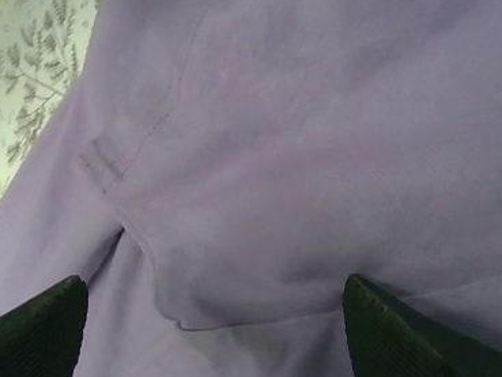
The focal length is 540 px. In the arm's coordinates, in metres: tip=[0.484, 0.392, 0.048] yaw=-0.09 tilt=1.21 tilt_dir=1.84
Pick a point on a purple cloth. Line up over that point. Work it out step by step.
Purple cloth: at (384, 82)
Where the gripper would land: (267, 289)
Offset right in the picture ≈ 0.044 m
Offset up in the picture ≈ 0.053 m
Picture right, in the arm's axes = (cos(yaw), sin(yaw)) = (cos(-0.09), sin(-0.09)) = (0.996, -0.090)
Picture up, in the arm's axes = (-sin(yaw), cos(yaw)) = (0.090, 0.996)
Move = offset right × picture right + offset up × picture up = 0.044 × (0.996, -0.090) + 0.053 × (0.090, 0.996) = (0.049, 0.049) m
New position = tip + move = (0.484, 0.392) + (0.049, 0.049) = (0.533, 0.441) m
Distance to move = √(0.049² + 0.049²) = 0.069 m
Already lined up (within 0.02 m)? 0.069 ≥ 0.02, so no
